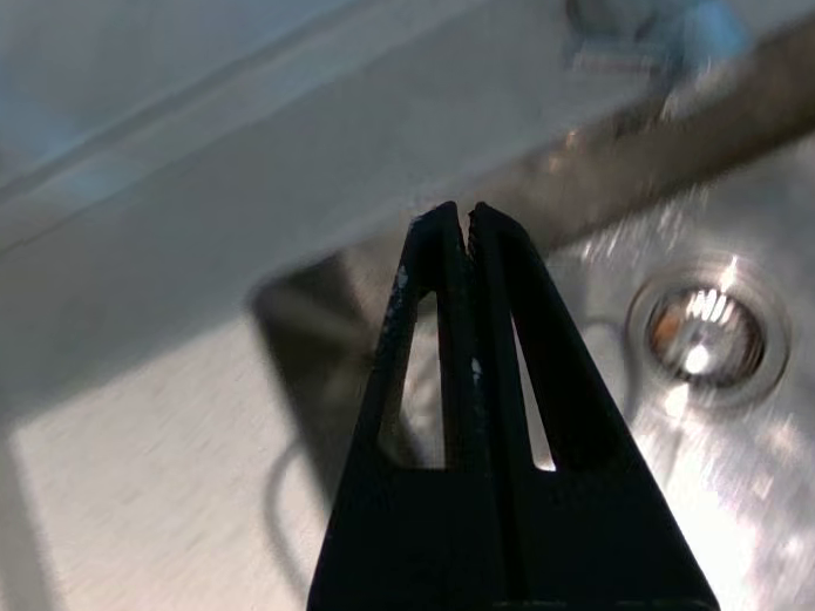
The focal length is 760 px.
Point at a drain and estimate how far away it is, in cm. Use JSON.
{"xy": [706, 337], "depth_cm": 57.9}
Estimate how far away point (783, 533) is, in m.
0.536
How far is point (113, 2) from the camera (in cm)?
32.5
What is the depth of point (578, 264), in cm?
60.7
